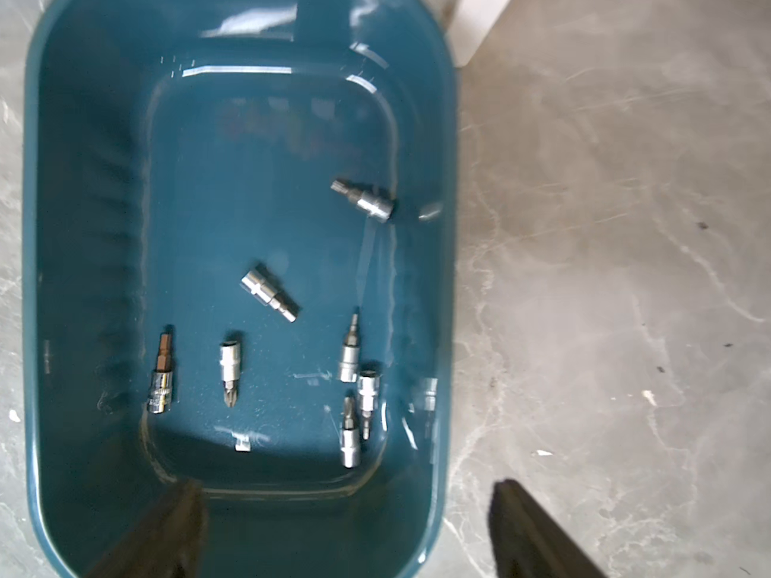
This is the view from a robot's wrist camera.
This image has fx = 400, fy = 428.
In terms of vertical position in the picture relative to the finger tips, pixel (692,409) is further up.
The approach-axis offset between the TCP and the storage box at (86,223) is 4.2 in.
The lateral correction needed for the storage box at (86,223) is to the left.
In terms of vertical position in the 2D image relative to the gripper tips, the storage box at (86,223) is further up.
